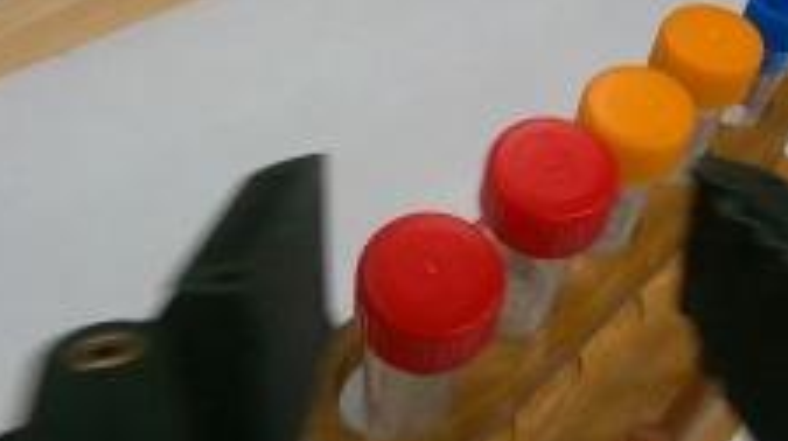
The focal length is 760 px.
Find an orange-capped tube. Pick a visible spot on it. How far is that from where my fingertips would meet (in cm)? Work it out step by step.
Where the fingertips would meet: pixel (502, 240), depth ≈ 11.4 cm
Orange-capped tube: pixel (709, 40), depth ≈ 15.2 cm
Forward = object depth − fingertip depth = 15.2 − 11.4 = 3.8 cm
Right of the fingertips ≈ 4.5 cm
Down from the fingertips ≈ -3.7 cm
Total distance = √(forward² + right² + down²) = √(3.8² + 4.5² + (-3.7)²) = 7.0 cm
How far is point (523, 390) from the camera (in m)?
0.15
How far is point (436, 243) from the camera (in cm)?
9.7
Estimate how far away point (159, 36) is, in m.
0.35
